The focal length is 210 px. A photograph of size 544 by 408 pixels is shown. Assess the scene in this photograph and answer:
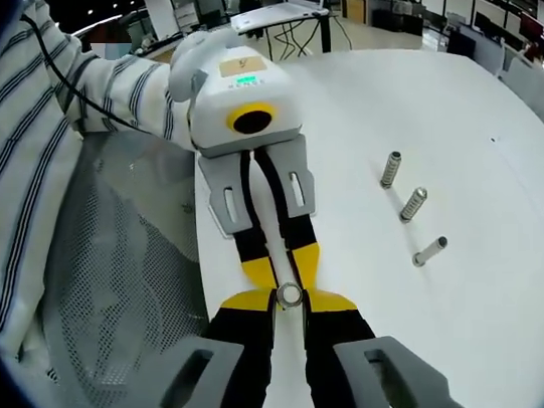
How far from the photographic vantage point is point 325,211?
9.92 inches

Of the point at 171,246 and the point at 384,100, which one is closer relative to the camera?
the point at 171,246

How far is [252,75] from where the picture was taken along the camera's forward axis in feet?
0.31

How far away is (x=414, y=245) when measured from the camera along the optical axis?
0.672 feet

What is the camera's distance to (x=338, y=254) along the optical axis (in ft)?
0.73

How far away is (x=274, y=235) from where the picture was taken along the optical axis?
0.25m

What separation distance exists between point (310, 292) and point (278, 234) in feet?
0.47

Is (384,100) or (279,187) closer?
(279,187)

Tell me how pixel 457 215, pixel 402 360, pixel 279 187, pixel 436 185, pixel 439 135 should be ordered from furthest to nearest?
pixel 439 135 > pixel 436 185 > pixel 457 215 > pixel 279 187 > pixel 402 360

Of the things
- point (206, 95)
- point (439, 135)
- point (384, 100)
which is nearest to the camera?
point (206, 95)

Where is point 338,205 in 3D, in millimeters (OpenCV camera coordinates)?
(81, 2, 253)

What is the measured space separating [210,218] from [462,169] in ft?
1.30

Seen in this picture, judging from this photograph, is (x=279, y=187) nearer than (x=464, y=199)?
Yes

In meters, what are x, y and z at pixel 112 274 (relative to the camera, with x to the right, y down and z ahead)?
(-0.173, 0.077, 0.173)

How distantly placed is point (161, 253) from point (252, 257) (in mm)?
169

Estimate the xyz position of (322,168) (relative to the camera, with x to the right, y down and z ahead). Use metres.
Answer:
(0.069, -0.049, 0.286)

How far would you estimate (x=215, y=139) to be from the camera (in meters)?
0.13

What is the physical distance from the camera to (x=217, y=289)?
226 mm

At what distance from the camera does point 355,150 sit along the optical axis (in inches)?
11.57

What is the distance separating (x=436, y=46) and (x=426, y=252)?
4.82 m

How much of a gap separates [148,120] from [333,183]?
0.25 m

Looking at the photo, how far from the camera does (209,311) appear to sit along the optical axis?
215 mm

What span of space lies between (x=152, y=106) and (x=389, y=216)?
0.32 metres
